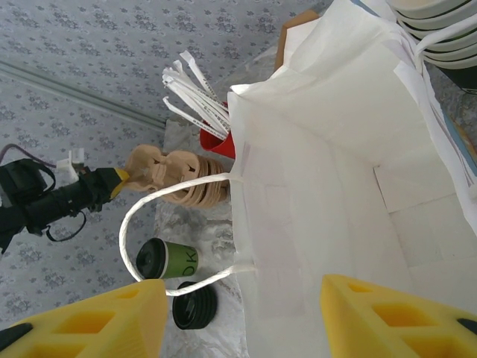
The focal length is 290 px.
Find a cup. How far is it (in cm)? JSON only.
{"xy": [161, 259], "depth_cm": 58.5}
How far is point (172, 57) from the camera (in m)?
0.72
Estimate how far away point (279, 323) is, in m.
0.18
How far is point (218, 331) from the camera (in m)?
0.57
